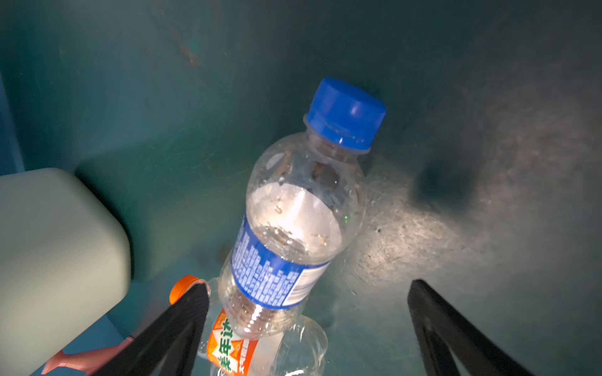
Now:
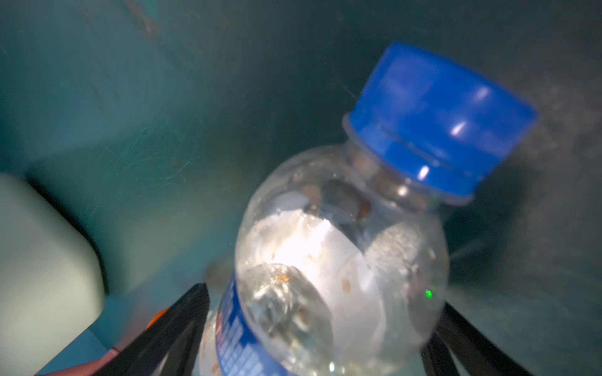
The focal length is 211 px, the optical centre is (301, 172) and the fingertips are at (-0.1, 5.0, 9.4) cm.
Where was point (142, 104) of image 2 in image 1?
[181, 111]
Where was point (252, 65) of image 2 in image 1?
[260, 85]
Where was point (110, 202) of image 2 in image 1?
[146, 190]
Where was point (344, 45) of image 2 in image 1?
[315, 74]
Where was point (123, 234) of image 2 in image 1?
[153, 218]
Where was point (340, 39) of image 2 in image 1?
[313, 70]
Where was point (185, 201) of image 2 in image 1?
[207, 185]
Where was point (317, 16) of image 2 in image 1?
[299, 56]
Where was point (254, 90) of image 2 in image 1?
[261, 101]
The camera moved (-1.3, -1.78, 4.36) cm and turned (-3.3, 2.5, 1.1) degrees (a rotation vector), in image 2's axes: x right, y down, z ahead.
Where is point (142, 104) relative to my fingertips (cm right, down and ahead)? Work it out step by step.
Match in image 1: (181, 111)
Lens distortion: small
Corrected for the turn = (181, 111) rotated by (3.3, -2.5, -1.1) degrees = (165, 98)
Parallax in x = 165 - 142 = 23 px
Pixels from centre = 165 - 301 = -136 px
Depth = (focal length · move right - pixels from centre · move ahead) / parallax = (211 · (-1.3) - (-136) · 4.36) / 23 = (-274.3 - (-592.96)) / 23 = 318.66 / 23 = 13.9 cm
Right of the camera ≈ -10.6 cm
Down from the camera ≈ -4.2 cm
From the fingertips = (right, down, depth) - fingertips = (-10.6, -4.2, 13.9) - (-0.1, 5.0, 9.4) = (-10.5, -9.2, 4.5) cm
Between the fingers? no
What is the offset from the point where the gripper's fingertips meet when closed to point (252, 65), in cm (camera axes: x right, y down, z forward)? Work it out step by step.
Match in image 1: (260, 85)
Lens distortion: small
Corrected for the turn = (260, 85) rotated by (3.3, -2.5, -1.1) degrees = (247, 70)
Parallax in x = 247 - 252 = -5 px, too small to triangulate
Depth by eye ≈ 9.3 cm
Right of the camera ≈ -2.2 cm
Down from the camera ≈ -4.4 cm
From the fingertips = (right, down, depth) - fingertips = (-2.2, -4.4, 9.3) - (-0.1, 5.0, 9.4) = (-2.1, -9.4, -0.1) cm
Between the fingers? no
